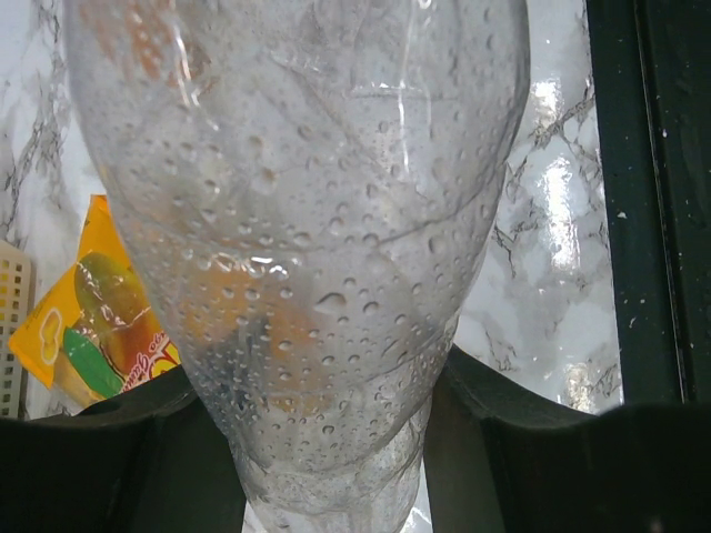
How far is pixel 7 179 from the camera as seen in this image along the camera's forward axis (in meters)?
0.404

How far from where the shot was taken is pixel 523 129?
0.304 meters

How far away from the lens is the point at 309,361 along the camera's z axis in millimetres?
66

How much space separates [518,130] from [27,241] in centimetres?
42.5

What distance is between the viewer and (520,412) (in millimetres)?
70

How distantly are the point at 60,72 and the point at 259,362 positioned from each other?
482 millimetres

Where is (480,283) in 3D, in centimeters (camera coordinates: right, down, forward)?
(8.2, 0.8, 29.4)

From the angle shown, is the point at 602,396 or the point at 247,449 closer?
the point at 247,449

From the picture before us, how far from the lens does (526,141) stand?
30.2cm

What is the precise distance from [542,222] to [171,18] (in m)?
0.286

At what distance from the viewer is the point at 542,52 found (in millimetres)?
310

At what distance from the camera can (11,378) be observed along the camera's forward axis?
344mm

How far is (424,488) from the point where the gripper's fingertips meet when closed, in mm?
187

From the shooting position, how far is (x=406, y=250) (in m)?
0.060

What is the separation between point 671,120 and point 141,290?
14.42 inches

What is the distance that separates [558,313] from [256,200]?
10.69 inches

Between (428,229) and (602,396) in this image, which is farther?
(602,396)

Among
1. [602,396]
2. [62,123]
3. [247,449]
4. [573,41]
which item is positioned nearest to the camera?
[247,449]

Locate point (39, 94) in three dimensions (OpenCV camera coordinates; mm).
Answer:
(-306, -170, 412)

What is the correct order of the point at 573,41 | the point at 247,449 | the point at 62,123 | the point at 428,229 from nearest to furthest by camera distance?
the point at 428,229 < the point at 247,449 < the point at 573,41 < the point at 62,123

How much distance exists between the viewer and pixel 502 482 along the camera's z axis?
58 millimetres

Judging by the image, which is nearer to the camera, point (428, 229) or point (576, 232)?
point (428, 229)

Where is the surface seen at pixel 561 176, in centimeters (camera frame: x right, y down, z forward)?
(13.8, -6.5, 29.4)

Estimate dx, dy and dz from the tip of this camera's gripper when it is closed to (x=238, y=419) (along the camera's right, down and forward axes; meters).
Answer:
(-0.016, 0.009, -0.068)

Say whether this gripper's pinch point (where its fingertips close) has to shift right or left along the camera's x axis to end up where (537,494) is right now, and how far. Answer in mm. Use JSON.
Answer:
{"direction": "right", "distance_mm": 29}

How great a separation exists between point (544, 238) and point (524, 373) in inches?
3.56

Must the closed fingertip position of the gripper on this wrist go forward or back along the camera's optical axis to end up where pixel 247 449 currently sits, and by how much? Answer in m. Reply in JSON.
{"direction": "back", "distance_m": 0.061}
